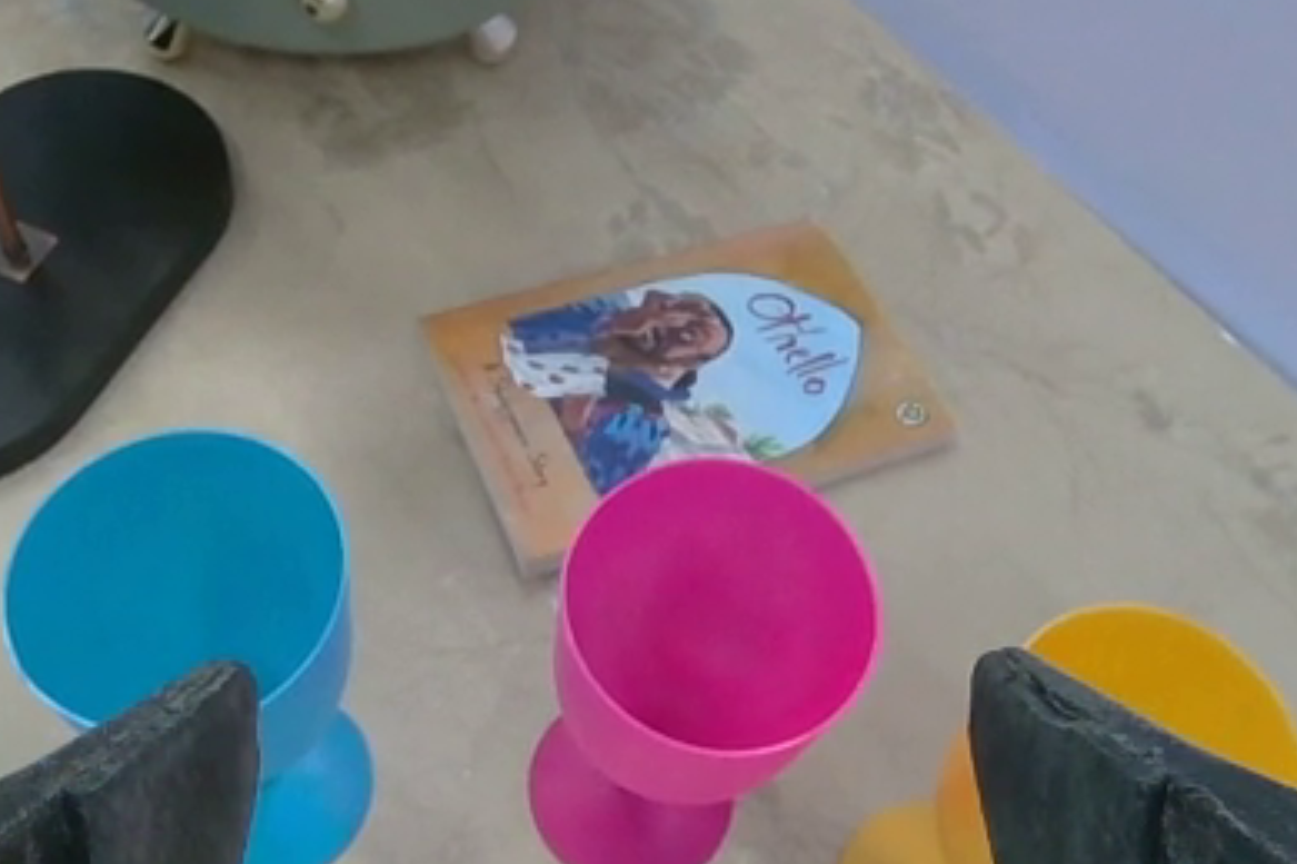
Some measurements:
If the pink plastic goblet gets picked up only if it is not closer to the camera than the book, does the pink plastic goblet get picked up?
No
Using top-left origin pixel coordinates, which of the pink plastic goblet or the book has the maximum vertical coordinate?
The pink plastic goblet
